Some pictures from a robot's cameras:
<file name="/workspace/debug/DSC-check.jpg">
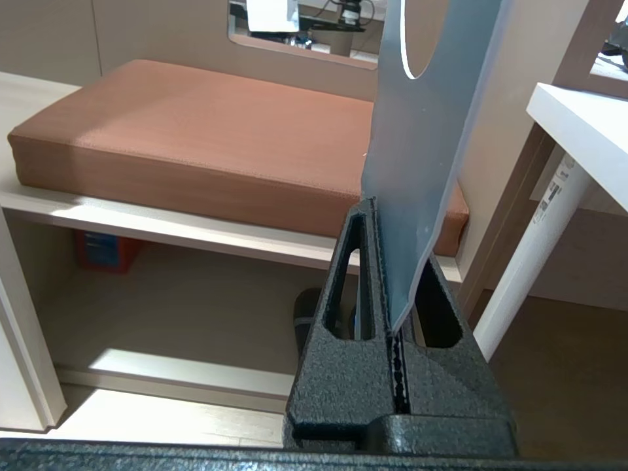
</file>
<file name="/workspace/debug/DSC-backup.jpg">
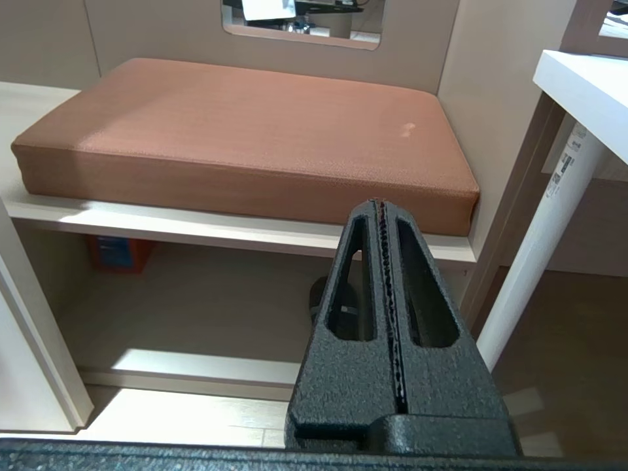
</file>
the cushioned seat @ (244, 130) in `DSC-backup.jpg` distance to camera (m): 0.668
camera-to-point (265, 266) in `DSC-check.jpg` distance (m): 1.070
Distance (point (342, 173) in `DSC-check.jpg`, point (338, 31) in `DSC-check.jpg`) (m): 0.433
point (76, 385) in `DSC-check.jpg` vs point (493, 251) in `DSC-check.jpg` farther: point (76, 385) in `DSC-check.jpg`
